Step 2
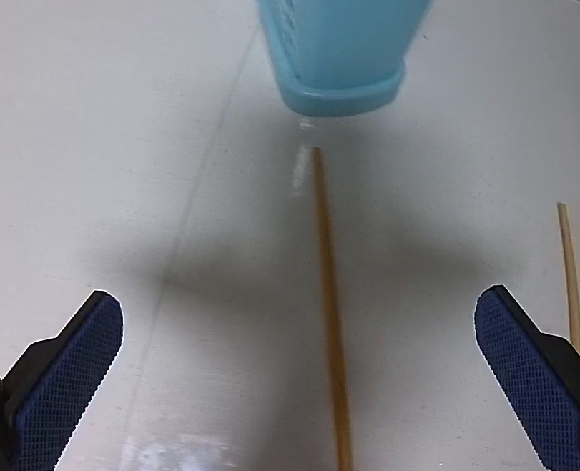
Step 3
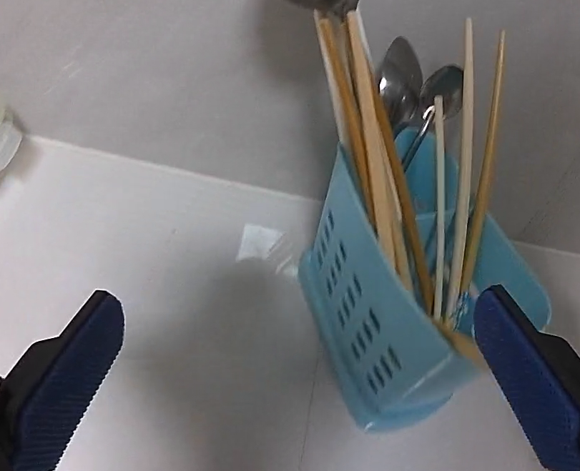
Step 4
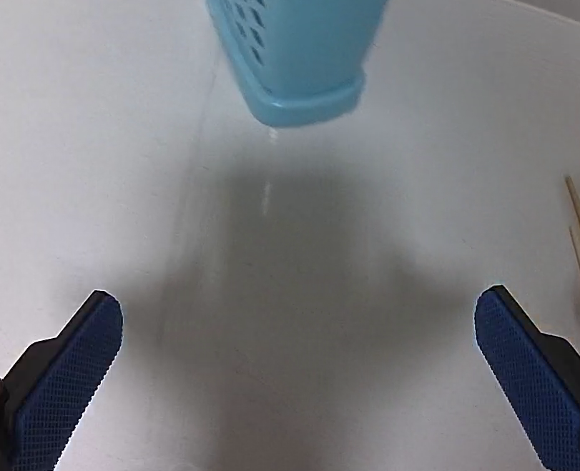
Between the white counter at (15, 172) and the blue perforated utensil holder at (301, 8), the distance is 19.8 cm.
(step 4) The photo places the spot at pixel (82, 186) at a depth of 23.8 cm.
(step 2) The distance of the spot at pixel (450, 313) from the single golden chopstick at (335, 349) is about 6.5 cm.
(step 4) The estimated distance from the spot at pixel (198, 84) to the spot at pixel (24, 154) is 12.5 cm.
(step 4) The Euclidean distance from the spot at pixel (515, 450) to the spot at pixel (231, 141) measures 24.9 cm.
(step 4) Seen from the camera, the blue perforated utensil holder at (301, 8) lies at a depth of 18.5 cm.
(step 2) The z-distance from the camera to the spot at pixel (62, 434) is 7.7 cm.
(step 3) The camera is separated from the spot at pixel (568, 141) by 31.4 cm.
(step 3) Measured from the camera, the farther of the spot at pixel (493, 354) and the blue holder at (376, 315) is the blue holder at (376, 315).
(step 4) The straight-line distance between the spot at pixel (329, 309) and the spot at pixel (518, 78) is 25.3 cm.
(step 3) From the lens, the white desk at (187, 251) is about 34.9 cm away.
